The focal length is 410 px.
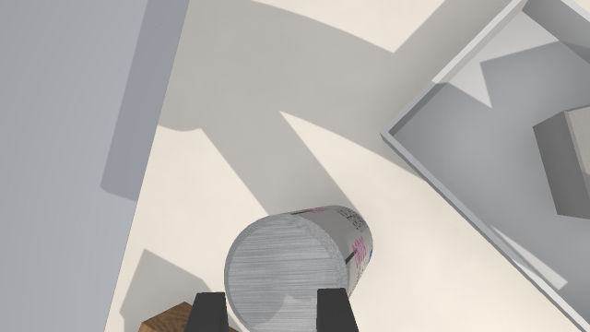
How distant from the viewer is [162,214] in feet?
1.09

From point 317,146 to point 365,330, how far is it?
133 millimetres

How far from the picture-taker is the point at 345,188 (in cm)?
29.6

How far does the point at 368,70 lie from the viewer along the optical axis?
296 mm

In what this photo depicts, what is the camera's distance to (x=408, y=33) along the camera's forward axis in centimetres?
29.1

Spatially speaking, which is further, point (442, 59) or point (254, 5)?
point (254, 5)

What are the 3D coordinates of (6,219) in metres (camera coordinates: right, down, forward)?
(-1.087, 0.203, 1.564)

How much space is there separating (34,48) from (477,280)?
5.892ft

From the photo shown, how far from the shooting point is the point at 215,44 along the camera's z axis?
1.081 ft

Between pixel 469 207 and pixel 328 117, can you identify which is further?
pixel 328 117

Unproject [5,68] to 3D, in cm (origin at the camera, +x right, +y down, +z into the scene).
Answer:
(-112.3, -37.8, 161.1)

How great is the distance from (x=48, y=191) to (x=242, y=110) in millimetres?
1487

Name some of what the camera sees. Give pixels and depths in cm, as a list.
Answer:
- can (294, 266): 16.5 cm
- tray (501, 143): 26.8 cm

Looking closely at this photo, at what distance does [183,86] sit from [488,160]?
23.3 cm

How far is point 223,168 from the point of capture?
32.1cm

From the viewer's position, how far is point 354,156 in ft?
0.97

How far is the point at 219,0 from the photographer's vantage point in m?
0.33
